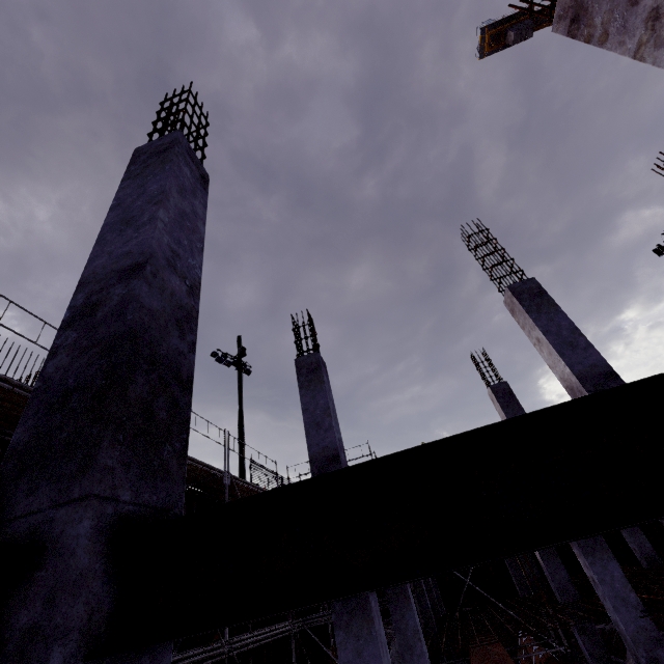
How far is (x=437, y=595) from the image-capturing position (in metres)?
20.0

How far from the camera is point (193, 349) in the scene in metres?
2.53

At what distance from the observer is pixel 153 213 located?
109 inches

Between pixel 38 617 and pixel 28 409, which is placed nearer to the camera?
pixel 38 617

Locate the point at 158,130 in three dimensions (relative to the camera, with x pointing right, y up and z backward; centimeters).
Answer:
(-222, 258, -424)

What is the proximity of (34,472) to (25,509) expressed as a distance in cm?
17

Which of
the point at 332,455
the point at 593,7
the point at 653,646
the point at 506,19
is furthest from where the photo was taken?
the point at 506,19

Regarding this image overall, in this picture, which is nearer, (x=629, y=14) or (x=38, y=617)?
(x=38, y=617)

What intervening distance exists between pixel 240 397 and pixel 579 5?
64.1 feet

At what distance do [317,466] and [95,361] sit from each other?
5059mm

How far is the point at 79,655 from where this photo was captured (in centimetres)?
115

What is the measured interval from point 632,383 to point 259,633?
1177 cm

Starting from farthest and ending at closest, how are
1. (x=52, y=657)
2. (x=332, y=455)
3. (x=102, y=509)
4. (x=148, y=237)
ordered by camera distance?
(x=332, y=455) > (x=148, y=237) > (x=102, y=509) > (x=52, y=657)

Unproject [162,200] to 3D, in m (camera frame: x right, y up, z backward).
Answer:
(-1.46, 1.13, -2.85)

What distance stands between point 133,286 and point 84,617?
172 centimetres

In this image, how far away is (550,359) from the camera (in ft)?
21.2

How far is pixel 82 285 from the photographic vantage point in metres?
2.41

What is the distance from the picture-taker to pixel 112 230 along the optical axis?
280 centimetres

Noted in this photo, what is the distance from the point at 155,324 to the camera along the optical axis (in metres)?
2.18

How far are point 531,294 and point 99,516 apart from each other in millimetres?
7755

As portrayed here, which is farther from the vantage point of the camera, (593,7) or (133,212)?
(593,7)

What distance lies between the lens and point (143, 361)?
6.43ft

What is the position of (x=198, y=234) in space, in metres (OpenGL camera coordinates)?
(-1.35, 0.98, -3.35)
